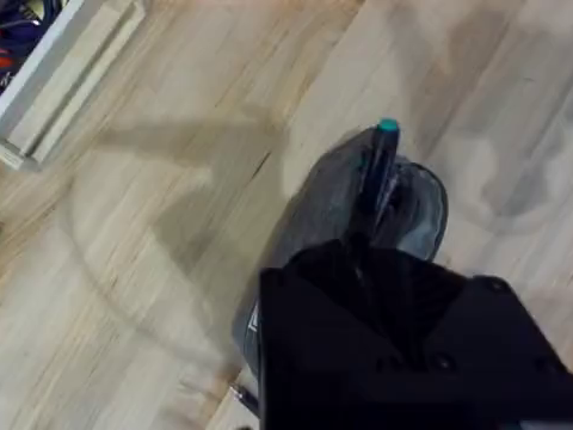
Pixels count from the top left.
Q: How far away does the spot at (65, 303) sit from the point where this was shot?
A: ~38.2 centimetres
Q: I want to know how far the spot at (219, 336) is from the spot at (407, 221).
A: ~20.3 centimetres
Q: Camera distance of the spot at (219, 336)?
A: ~40.9 centimetres
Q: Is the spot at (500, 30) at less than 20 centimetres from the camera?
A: no
